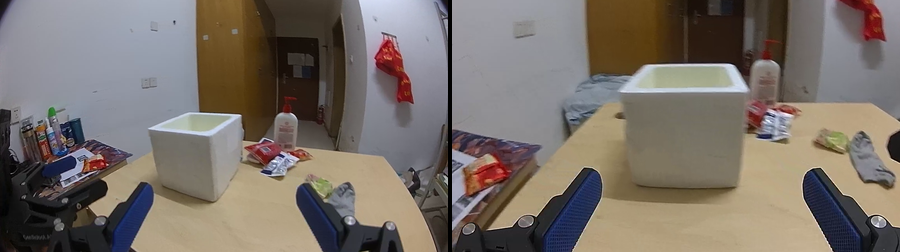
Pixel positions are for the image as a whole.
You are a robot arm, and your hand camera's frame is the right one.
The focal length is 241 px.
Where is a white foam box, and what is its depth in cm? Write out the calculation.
Location: (684, 128)
Opposite edges: (625, 126), (744, 126)
Size in the image = 744 − 625 = 119 px
Physical size ≈ 16.6 cm
Distance from the camera = focal length × physical size / size in the image = 241 × 16.6 / 119 = 33.6 cm
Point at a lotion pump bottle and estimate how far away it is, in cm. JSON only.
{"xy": [764, 78], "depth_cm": 62.7}
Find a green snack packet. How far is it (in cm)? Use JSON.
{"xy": [831, 140], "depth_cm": 45.7}
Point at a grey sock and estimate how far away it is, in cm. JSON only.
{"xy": [869, 160], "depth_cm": 40.0}
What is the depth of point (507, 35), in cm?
86.4
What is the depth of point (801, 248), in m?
0.239
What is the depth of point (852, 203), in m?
0.074
